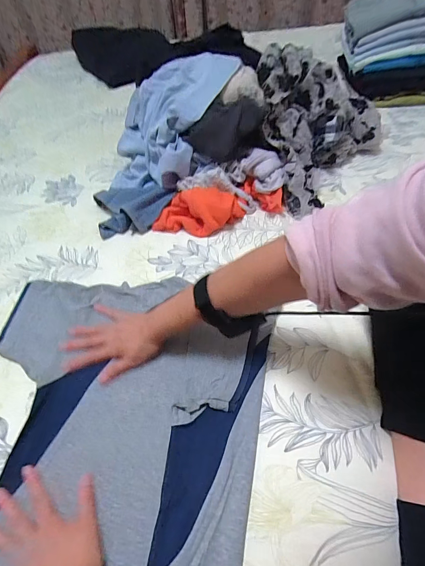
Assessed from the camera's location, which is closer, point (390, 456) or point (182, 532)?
point (182, 532)

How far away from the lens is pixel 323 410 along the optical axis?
1.421ft

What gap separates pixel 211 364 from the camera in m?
0.46

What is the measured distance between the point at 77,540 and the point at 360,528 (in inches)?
12.71

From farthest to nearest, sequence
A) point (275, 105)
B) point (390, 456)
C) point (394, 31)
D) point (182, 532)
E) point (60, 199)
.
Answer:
point (394, 31) → point (60, 199) → point (275, 105) → point (390, 456) → point (182, 532)

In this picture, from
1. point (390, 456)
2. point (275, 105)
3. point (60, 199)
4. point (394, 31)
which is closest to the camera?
point (390, 456)

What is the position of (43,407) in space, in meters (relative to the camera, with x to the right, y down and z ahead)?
(-0.247, 0.182, 0.450)

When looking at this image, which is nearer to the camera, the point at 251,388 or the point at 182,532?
the point at 182,532

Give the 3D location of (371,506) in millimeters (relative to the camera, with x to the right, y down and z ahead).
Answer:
(189, 268, 377)

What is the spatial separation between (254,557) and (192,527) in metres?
0.07

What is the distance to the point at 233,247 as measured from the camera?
0.63m

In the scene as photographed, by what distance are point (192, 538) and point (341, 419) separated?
23.6 centimetres

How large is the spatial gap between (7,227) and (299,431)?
2.328ft

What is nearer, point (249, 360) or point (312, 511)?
point (312, 511)

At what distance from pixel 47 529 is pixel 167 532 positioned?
14.4cm

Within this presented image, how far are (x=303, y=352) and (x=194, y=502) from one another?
0.25 m

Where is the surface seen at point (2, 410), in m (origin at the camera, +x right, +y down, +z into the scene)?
(-0.307, 0.187, 0.448)

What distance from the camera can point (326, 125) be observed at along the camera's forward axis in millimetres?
711

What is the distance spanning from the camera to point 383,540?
0.36 metres

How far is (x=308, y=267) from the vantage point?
0.29 metres

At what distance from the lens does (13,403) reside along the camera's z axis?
1.486 ft

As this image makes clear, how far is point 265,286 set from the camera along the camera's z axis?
35.3 cm

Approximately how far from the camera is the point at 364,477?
389 mm
